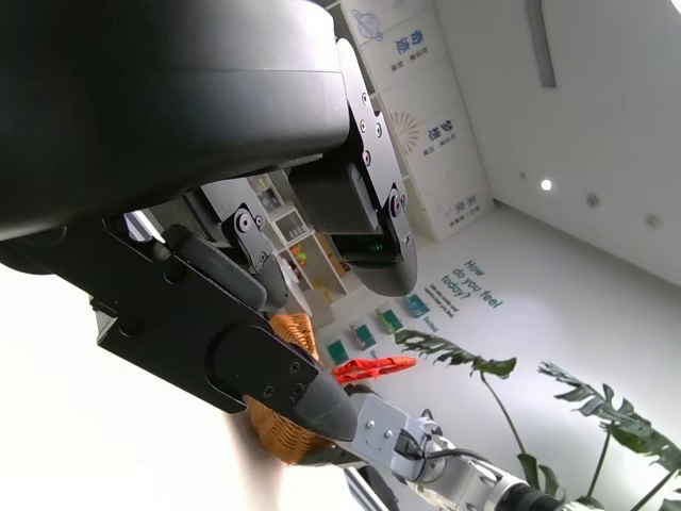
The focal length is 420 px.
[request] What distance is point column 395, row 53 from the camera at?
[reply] Approximately 378 centimeters.
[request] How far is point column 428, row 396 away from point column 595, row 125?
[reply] Approximately 221 centimeters.
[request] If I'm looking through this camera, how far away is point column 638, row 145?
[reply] Approximately 254 centimeters.
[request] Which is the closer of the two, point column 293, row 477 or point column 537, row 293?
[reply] Point column 293, row 477.
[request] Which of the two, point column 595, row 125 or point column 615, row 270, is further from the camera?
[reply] Point column 615, row 270.
